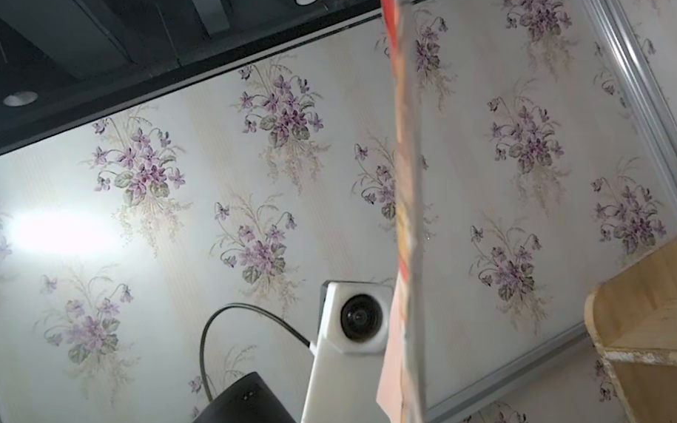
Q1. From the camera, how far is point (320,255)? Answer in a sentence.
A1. Point (320,255) has a depth from the camera of 28.9 inches.

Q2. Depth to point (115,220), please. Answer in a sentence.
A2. The range from the camera to point (115,220) is 28.4 inches.

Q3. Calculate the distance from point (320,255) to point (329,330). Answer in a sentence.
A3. Measured in 3D, the distance from point (320,255) to point (329,330) is 18.8 inches.

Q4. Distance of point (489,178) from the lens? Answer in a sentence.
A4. The z-distance from the camera to point (489,178) is 29.8 inches.

